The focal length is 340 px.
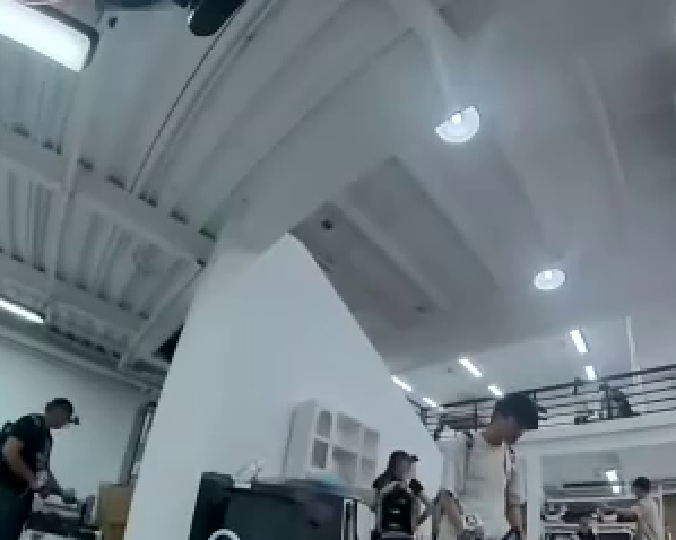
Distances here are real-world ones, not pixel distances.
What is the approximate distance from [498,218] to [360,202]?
2.234 m

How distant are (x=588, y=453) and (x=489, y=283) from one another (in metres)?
3.575

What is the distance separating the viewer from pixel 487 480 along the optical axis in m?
1.303

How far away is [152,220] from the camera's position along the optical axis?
2154 mm

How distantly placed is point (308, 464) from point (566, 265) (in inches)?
225.69

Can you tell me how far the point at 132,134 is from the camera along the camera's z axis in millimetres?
1798

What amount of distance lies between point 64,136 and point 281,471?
110.36 inches

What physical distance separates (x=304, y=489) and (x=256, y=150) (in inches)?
65.62

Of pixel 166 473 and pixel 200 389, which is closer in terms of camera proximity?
pixel 166 473

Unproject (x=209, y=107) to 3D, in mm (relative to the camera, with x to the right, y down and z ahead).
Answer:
(-611, -821, 1671)

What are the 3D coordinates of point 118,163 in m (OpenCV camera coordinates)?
(-1.291, -0.711, 1.955)

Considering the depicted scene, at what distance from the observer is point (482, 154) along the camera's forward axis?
190.57 inches

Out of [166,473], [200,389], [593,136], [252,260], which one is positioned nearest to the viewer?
[166,473]

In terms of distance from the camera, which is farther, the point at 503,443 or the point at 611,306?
the point at 611,306

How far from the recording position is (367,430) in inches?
116.40

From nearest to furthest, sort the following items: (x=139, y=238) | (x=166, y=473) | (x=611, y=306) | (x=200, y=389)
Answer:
(x=166, y=473) → (x=200, y=389) → (x=139, y=238) → (x=611, y=306)

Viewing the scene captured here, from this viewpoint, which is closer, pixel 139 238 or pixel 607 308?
pixel 139 238

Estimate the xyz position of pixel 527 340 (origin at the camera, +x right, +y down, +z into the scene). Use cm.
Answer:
(383.3, 121.4, 630.0)

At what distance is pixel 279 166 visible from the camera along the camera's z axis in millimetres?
1861

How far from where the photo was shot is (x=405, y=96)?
1.371m

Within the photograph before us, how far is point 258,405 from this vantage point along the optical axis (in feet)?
8.334

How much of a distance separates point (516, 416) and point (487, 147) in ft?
14.135

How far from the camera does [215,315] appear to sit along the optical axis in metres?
1.790
